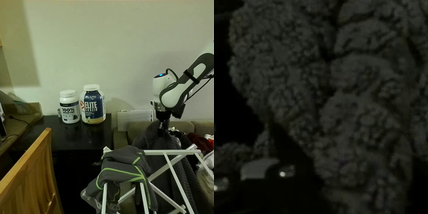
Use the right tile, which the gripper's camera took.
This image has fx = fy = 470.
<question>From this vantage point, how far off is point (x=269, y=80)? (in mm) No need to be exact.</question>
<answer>144 mm</answer>
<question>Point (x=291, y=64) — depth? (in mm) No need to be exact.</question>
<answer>145 mm</answer>
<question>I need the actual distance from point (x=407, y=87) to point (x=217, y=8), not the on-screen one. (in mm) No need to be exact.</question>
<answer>160 mm</answer>
